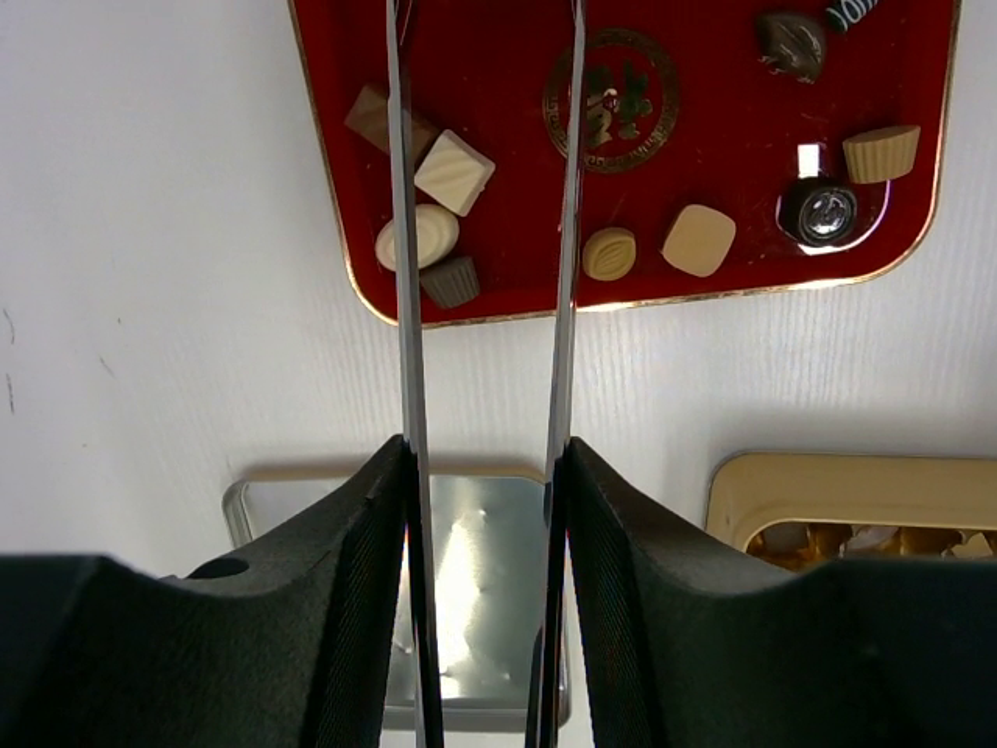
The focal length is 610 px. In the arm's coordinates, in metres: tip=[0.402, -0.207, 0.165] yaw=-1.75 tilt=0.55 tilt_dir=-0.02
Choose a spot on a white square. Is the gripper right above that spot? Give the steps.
White square: at (455, 172)
Going straight down, the gripper lands at: (517, 324)
Gap right in the picture ≈ -0.027 m
Gap up in the picture ≈ 0.063 m
Picture right, in the arm's axes = (cos(yaw), sin(yaw)) = (cos(-1.75), sin(-1.75)) = (-0.178, -0.984)
Picture up, in the arm's axes = (-sin(yaw), cos(yaw)) = (0.984, -0.178)
Move = gap right × picture right + gap up × picture up = -0.027 × (-0.178, -0.984) + 0.063 × (0.984, -0.178) = (0.067, 0.015) m
Goal = tip + move = (0.402, -0.207) + (0.067, 0.015) = (0.469, -0.192) m
Length of the move = √(0.067² + 0.015²) = 0.069 m
Lined up (within 0.02 m)? 0.069 ≥ 0.02, so no
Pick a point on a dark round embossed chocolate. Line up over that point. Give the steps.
Dark round embossed chocolate: at (790, 38)
Going straight down, the gripper lands at: (517, 324)
Gap right in the picture ≈ 0.101 m
Gap up in the picture ≈ 0.112 m
Picture right, in the arm's axes = (cos(yaw), sin(yaw)) = (cos(-1.75), sin(-1.75)) = (-0.178, -0.984)
Picture up, in the arm's axes = (-sin(yaw), cos(yaw)) = (0.984, -0.178)
Move = gap right × picture right + gap up × picture up = 0.101 × (-0.178, -0.984) + 0.112 × (0.984, -0.178) = (0.092, -0.119) m
Goal = tip + move = (0.402, -0.207) + (0.092, -0.119) = (0.494, -0.326) m
Length of the move = √(0.092² + (-0.119)²) = 0.150 m
Lined up already (within 0.02 m)? 0.150 ≥ 0.02, so no
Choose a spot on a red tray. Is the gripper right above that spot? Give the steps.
Red tray: at (483, 55)
Going straight down, the gripper lands at: (517, 324)
Gap right in the picture ≈ -0.017 m
Gap up in the picture ≈ 0.109 m
Picture right, in the arm's axes = (cos(yaw), sin(yaw)) = (cos(-1.75), sin(-1.75)) = (-0.178, -0.984)
Picture up, in the arm's axes = (-sin(yaw), cos(yaw)) = (0.984, -0.178)
Move = gap right × picture right + gap up × picture up = -0.017 × (-0.178, -0.984) + 0.109 × (0.984, -0.178) = (0.110, -0.003) m
Goal = tip + move = (0.402, -0.207) + (0.110, -0.003) = (0.512, -0.210) m
Length of the move = √(0.110² + (-0.003)²) = 0.110 m
Lined up (within 0.02 m)? 0.110 ≥ 0.02, so no
